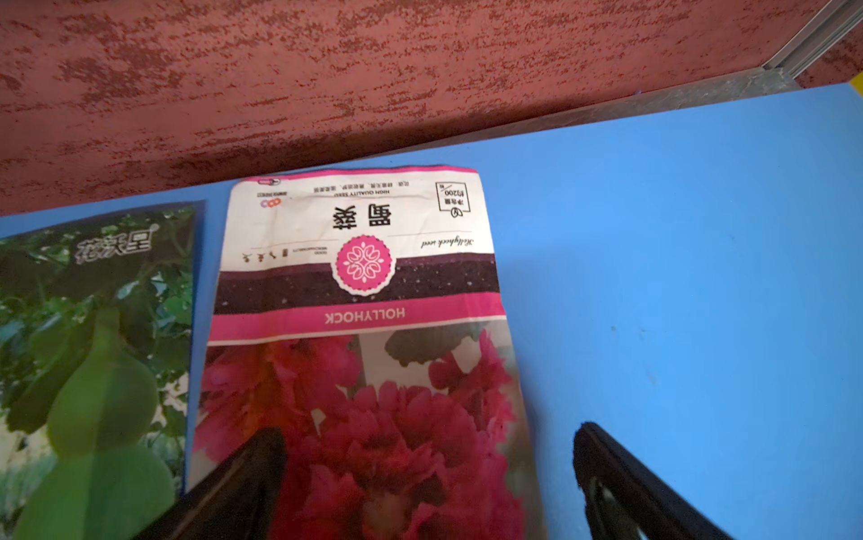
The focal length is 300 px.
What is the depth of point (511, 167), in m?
0.149
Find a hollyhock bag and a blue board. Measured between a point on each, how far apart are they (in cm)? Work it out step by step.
Hollyhock bag: at (361, 349), depth ~ 11.2 cm
Blue board: at (678, 227), depth ~ 14.1 cm
Difference across the image ~ 14.9 cm
Depth difference = 14.1 - 11.2 = 2.9 cm
Distance = sqrt(difference across the image**2 + depth difference**2) = sqrt(14.9**2 + 2.9**2) = 15.2 cm
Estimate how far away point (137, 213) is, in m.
0.124
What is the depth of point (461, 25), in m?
0.260
